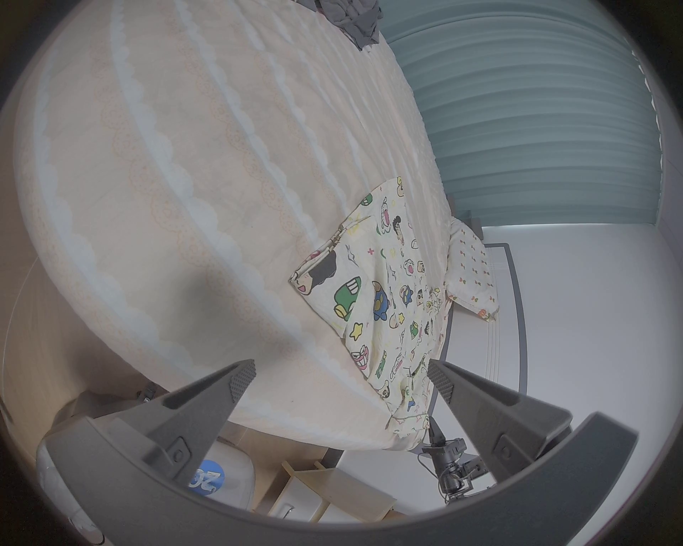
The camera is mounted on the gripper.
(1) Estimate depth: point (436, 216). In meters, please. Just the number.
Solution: 0.730
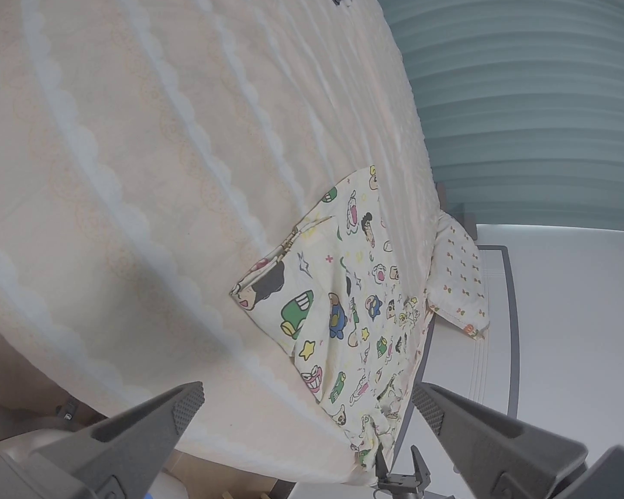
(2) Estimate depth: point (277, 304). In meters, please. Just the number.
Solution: 0.178
